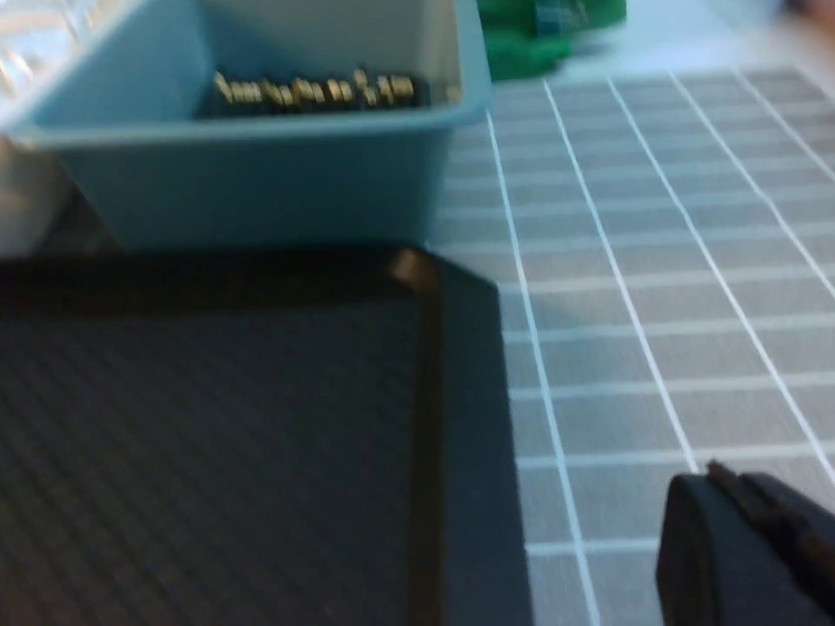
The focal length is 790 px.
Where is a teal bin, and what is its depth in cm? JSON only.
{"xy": [310, 179], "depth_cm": 38.5}
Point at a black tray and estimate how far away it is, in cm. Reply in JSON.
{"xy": [187, 437], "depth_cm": 33.0}
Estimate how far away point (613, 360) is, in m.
0.36
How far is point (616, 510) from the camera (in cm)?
29.6
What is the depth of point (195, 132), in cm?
35.7
